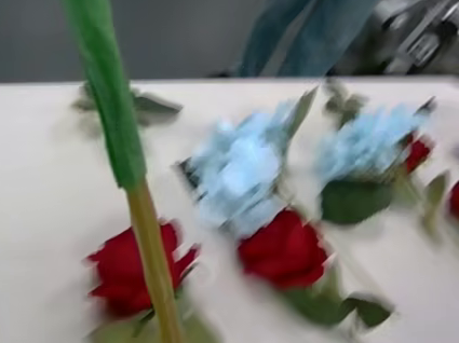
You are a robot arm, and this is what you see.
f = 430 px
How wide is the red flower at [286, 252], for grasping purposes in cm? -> 7.0 cm
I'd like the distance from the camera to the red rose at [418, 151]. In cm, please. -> 60.9 cm
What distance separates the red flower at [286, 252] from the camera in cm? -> 37.8 cm
